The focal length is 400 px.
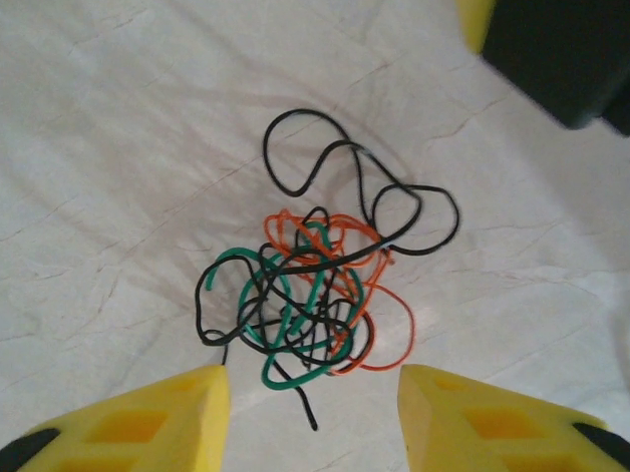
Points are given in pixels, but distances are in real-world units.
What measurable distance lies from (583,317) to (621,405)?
6.8cm

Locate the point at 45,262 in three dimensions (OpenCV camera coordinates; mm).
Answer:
(-117, 11, 169)

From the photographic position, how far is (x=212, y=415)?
79 mm

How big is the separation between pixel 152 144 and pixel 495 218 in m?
0.19

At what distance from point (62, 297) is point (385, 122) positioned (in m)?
0.17

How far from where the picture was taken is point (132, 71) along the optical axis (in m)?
0.17

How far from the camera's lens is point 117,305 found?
0.580ft

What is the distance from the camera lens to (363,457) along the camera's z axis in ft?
0.69

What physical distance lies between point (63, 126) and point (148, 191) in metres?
0.04

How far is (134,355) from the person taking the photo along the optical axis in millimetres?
180

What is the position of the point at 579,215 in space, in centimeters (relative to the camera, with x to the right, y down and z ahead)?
(16.2, -1.2, 24.1)

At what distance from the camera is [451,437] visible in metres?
0.06

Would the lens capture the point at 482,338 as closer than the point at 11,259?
No

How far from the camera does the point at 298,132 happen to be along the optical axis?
0.19 meters

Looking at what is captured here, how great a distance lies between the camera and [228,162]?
18.6cm

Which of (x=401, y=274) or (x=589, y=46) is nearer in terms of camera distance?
(x=589, y=46)

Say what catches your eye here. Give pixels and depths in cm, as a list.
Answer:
- tabletop (95, 145): 17.1 cm

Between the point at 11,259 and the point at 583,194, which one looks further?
the point at 583,194
